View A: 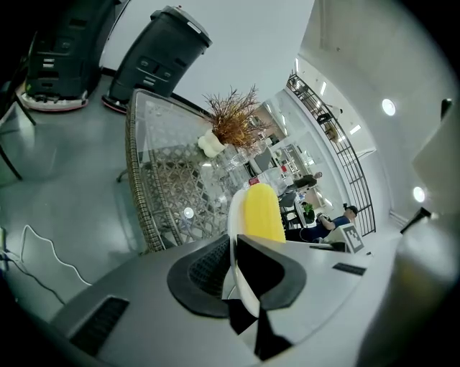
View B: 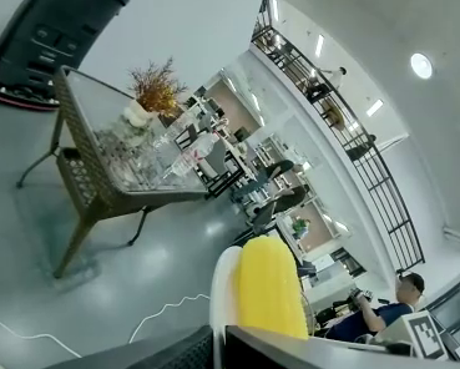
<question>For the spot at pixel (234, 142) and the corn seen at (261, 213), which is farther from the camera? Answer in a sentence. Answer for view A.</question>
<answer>It would be the spot at pixel (234, 142).</answer>
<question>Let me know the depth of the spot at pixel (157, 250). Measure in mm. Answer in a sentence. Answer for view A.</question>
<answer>That's 154 millimeters.</answer>
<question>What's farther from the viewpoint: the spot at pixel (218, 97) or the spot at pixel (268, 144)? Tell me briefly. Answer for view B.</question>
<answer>Looks like the spot at pixel (218, 97).</answer>
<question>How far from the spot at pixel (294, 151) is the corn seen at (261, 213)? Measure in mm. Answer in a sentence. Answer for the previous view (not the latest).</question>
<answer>That's roughly 4897 millimeters.</answer>
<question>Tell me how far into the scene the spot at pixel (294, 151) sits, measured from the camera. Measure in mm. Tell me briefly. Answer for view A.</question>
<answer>4053 millimeters from the camera.</answer>
